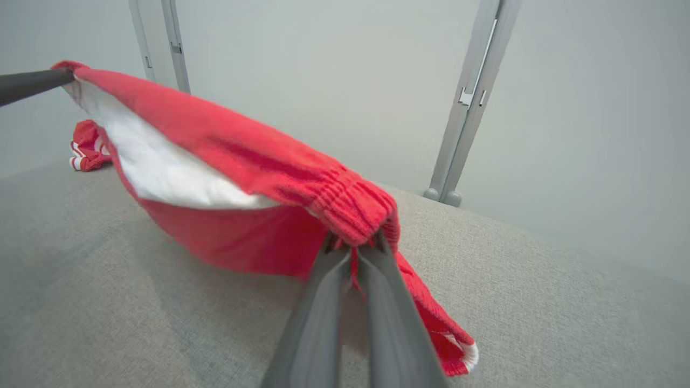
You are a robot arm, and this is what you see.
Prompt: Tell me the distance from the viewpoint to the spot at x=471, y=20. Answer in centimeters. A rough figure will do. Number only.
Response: 51

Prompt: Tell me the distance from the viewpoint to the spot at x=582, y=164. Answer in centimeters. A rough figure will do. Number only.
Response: 53

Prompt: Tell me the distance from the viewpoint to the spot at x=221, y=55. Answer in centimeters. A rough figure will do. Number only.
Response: 81

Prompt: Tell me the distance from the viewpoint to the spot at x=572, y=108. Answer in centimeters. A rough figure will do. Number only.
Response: 50

